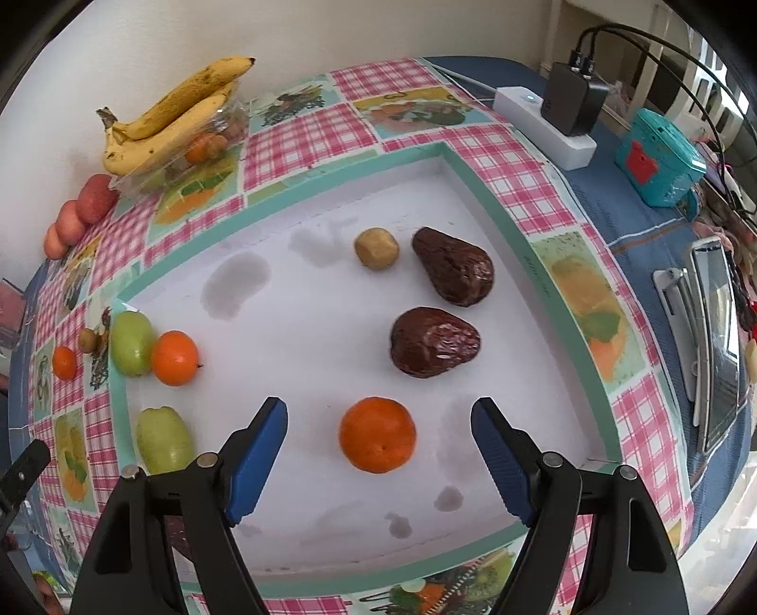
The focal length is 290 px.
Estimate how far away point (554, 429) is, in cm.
13.4
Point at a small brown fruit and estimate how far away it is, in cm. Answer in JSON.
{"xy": [376, 249], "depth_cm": 15.8}
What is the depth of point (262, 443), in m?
0.085
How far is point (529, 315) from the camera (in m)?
0.156
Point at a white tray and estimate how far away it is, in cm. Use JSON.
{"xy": [294, 322], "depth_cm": 17.1}
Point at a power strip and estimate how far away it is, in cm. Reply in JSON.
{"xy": [544, 128], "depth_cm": 18.9}
